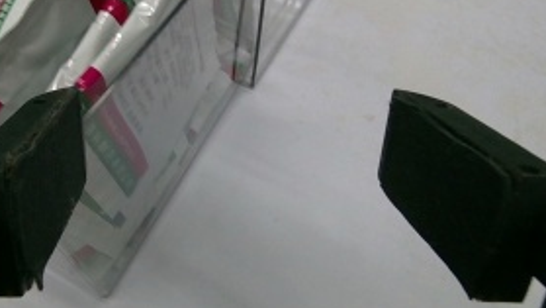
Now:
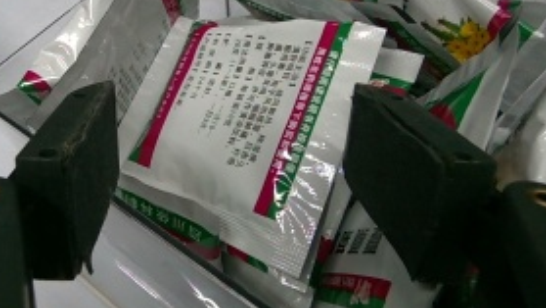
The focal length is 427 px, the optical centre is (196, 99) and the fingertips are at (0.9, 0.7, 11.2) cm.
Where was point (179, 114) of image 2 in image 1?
out of view
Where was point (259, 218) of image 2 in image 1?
out of view
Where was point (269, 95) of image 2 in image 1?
out of view
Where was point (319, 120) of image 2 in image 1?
[9, 16]
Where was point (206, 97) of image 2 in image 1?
out of view
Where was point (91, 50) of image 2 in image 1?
out of view
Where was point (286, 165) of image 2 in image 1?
out of view
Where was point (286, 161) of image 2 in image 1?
out of view
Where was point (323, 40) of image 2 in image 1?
out of view
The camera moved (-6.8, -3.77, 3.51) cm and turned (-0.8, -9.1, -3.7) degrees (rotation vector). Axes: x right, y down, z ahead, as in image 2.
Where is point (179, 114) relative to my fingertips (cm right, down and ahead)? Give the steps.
Match in image 1: out of view, so can't triangulate
Depth by eye ~ 13.8 cm
Right of the camera = (x - centre x) * depth / focal length = (179 - 196) * 13.8 / 427 = -0.5 cm
Down from the camera = (y - centre y) * depth / focal length = (114 - 99) * 13.8 / 427 = 0.5 cm
Offset = (right, down, depth) - fingertips = (-0.5, 0.5, 13.8) - (0.9, 0.7, 11.2) = (-1.4, -0.2, 2.6) cm
Would closing now pinch that exact spot? no
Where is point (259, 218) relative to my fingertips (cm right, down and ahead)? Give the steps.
Match in image 1: out of view, so can't triangulate
Depth by eye ~ 10.8 cm
Right of the camera = (x - centre x) * depth / focal length = (259 - 196) * 10.8 / 427 = 1.6 cm
Down from the camera = (y - centre y) * depth / focal length = (218 - 99) * 10.8 / 427 = 3.0 cm
Offset = (right, down, depth) - fingertips = (1.6, 3.0, 10.8) - (0.9, 0.7, 11.2) = (0.7, 2.3, -0.4) cm
Would closing now pinch that exact spot? no
